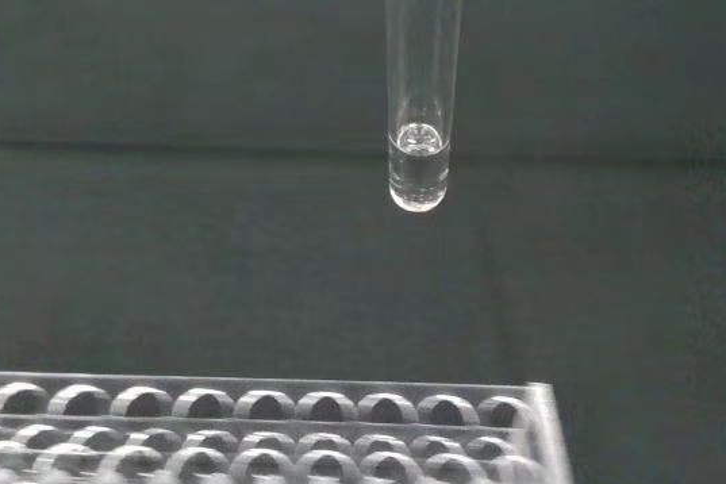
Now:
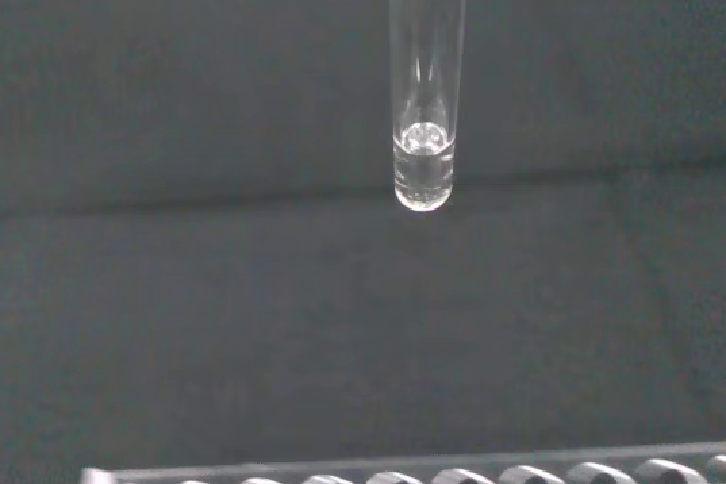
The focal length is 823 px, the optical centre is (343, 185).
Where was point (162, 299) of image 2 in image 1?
[31, 232]
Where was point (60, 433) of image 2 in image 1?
out of view
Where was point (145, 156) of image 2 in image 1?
[35, 98]
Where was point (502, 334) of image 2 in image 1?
[346, 291]
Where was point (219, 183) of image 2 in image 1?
[104, 131]
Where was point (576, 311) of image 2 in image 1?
[417, 277]
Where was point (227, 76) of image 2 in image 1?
[129, 33]
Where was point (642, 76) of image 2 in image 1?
[516, 77]
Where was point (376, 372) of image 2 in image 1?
[224, 315]
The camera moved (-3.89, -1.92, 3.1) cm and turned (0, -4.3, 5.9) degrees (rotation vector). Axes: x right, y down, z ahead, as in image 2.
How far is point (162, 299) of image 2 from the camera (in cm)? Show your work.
Match in image 1: (31, 232)
Lens distortion: small
Without the rotation = (31, 232) rotated by (0, 4.3, -5.9) degrees = (106, 259)
Disparity in x = 106 - 162 = -56 px
Pixels from centre = 106 - 343 = -237 px
Depth = (focal length * move right - pixels from centre * move ahead) / disparity = (823 * (-3.89) - (-237) * 3.1) / (-56) = (-3201.47 - (-734.7)) / (-56) = -2466.77 / (-56) = 44.0 cm
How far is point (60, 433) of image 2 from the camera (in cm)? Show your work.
Match in image 1: out of view, so can't triangulate
Depth by eye ~ 39.7 cm
